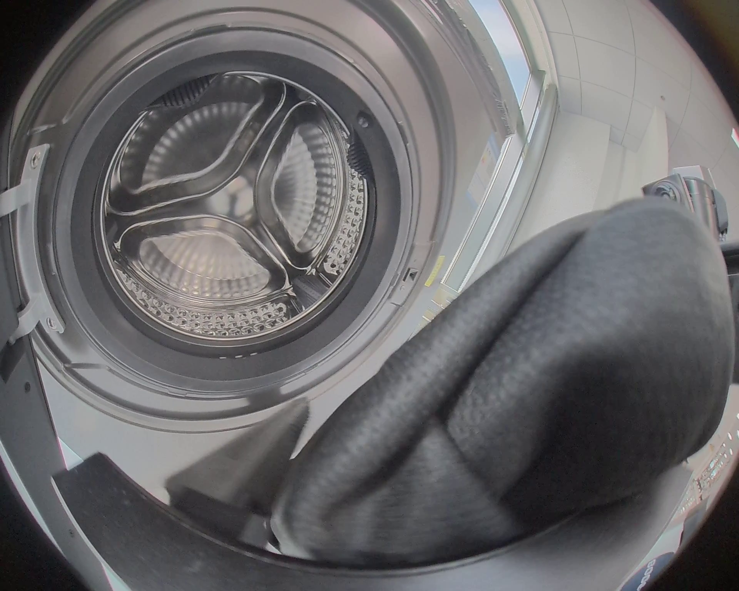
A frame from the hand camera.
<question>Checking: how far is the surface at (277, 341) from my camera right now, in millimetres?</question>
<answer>264 millimetres</answer>
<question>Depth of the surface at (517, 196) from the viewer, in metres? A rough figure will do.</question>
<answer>1.56 metres</answer>
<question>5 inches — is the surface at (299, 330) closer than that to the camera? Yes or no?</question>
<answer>No</answer>
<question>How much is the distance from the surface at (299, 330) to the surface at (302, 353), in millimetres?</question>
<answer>43 millimetres</answer>
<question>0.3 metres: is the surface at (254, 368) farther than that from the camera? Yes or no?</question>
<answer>No</answer>
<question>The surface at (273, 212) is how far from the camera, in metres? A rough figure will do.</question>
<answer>0.38 metres</answer>
